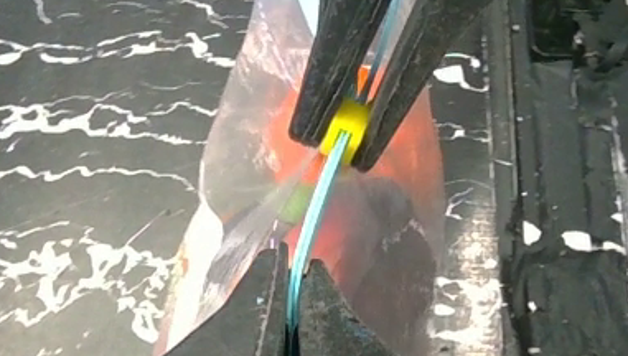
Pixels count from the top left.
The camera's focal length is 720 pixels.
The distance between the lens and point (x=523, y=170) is 46 centimetres.
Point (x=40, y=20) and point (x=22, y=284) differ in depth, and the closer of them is point (x=22, y=284).
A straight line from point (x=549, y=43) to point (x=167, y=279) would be 30 centimetres long.
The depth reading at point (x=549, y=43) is 49 centimetres.
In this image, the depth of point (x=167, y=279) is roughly 43 centimetres.
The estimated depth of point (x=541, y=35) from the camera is 50 centimetres.
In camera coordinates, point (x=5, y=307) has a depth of 42 centimetres.
